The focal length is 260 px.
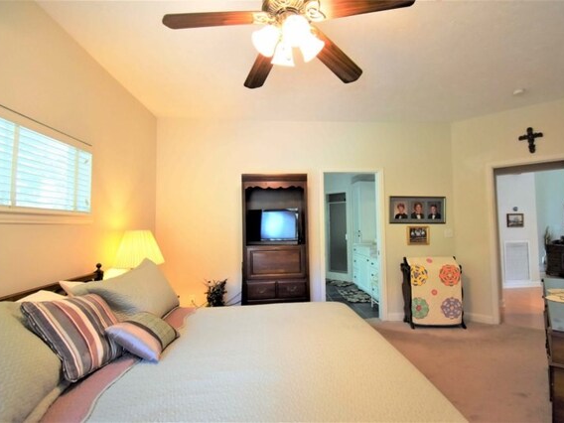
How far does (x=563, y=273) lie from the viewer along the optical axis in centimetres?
553

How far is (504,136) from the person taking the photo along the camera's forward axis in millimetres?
3195

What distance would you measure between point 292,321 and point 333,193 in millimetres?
4822

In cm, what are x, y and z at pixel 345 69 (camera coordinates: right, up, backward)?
(40, 89, -161)

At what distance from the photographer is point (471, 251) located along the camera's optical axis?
3.41m

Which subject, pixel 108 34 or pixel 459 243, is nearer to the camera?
pixel 108 34

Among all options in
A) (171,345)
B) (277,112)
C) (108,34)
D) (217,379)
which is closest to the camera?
(217,379)

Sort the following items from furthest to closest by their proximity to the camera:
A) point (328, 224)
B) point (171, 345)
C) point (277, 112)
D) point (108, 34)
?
point (328, 224) > point (277, 112) > point (108, 34) > point (171, 345)

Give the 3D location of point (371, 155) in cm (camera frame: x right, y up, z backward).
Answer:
(126, 78, -357)

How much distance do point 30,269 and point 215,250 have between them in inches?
74.9

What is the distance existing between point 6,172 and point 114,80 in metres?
1.45

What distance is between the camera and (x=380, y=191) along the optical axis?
357cm

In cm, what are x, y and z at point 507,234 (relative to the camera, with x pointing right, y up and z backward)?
(458, -47, -509)

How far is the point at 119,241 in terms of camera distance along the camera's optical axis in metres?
2.57

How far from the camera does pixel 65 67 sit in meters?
1.93

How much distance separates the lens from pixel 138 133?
2966 mm

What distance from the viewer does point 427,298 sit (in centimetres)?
314

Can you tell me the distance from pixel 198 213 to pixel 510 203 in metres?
5.98

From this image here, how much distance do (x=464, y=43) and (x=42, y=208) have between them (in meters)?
3.24

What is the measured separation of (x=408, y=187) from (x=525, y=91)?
154 centimetres

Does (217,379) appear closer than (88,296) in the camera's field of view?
Yes

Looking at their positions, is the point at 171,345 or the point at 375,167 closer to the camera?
the point at 171,345

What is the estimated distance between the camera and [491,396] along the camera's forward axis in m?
1.88
